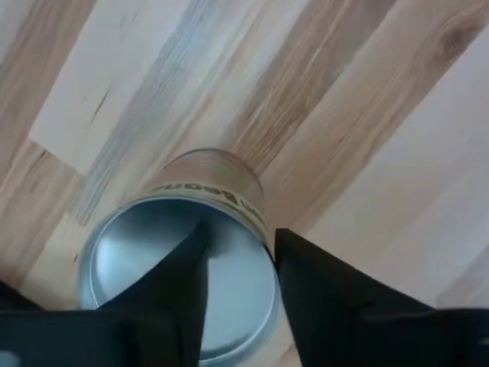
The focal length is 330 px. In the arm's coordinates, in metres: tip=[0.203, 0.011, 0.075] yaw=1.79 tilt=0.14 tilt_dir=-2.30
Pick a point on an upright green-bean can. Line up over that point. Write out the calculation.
Upright green-bean can: at (231, 275)
Spot straight below the gripper: (241, 244)
Error right in the image: about -0.004 m
Error up in the image: about -0.007 m
Image right, in the arm's axes = (cos(yaw), sin(yaw)) = (cos(1.79), sin(1.79)) = (-0.217, 0.976)
Image up, in the arm's axes = (-sin(yaw), cos(yaw)) = (-0.976, -0.217)
Move = error right * image right + error up * image up = -0.004 * (-0.217, 0.976) + (-0.007) * (-0.976, -0.217) = (0.008, -0.002) m
Goal = tip + move = (0.203, 0.011) + (0.008, -0.002) = (0.211, 0.009) m
Distance to move = sqrt(0.008^2 + (-0.002)^2) = 0.008 m
Lined up to begin with (within 0.02 m)? 0.008 < 0.02, so yes
